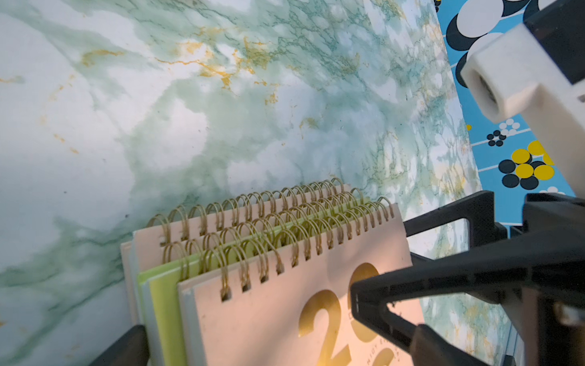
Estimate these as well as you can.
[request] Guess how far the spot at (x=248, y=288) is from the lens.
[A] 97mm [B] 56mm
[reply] A
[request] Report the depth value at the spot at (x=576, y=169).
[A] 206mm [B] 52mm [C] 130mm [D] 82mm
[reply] C
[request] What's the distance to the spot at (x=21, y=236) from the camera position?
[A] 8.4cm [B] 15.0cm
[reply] A
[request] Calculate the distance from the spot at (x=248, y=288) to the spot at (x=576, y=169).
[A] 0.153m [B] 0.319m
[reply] A
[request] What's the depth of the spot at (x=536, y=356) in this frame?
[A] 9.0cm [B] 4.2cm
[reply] A
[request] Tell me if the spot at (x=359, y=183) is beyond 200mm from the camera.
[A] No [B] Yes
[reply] B
